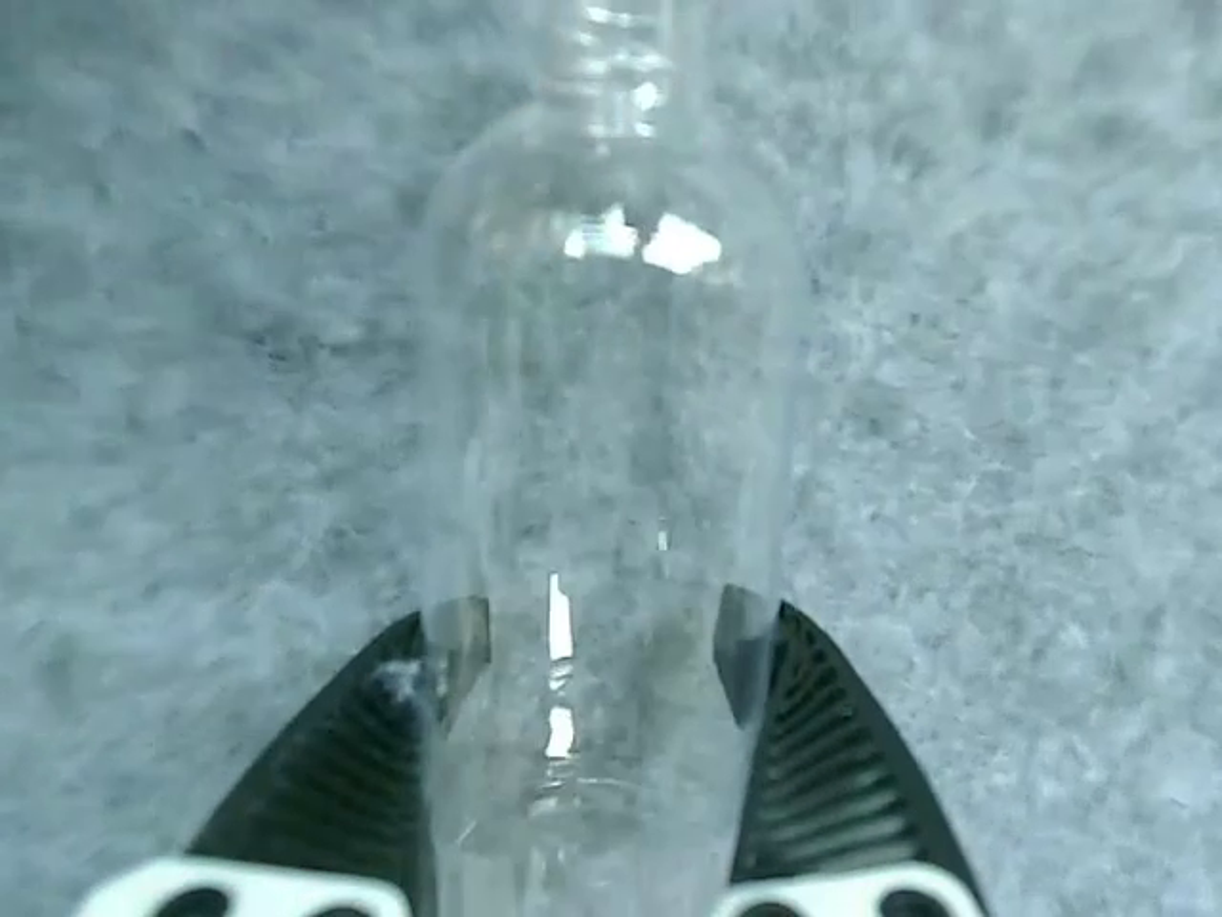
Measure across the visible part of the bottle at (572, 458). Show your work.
Actual size ≈ 4.9 cm
Endpoints: (428, 458), (789, 458)
Size in the image = 789 - 428 = 361 px
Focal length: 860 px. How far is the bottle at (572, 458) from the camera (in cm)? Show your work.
Distance = focal length × actual size / size in the image = 860 × 4.9 / 361 = 11.7 cm
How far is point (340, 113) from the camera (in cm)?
10.2
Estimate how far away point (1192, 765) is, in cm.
13.8
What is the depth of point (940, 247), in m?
0.113
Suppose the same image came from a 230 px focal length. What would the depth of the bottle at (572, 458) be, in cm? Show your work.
Distance = focal length × actual size / size in the image = 230 × 4.9 / 361 = 3.1 cm
